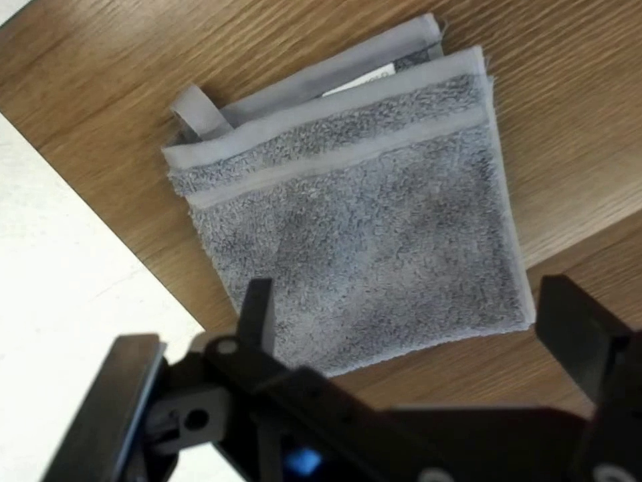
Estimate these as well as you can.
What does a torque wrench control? How tightly a fastener is turned
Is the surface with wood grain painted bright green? No, the wood-grain surface is brown.
how far away is the white tag at (359, 80) from the camera in this shot
Measure in centimetres. No need to be exact. Say it as you would aloud. Twenty-six centimetres
distance from camera to the grey towel at (352, 227) in centimetres? No need to be exact. Say it as you would aloud. Twenty-seven centimetres
Which is nearer to us in this shot, the spot at pixel (116, 179) or the spot at pixel (87, 349)? The spot at pixel (116, 179)
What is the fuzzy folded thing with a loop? It is a folded grey towel.
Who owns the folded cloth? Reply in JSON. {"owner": null, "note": "can't tell from the photo"}
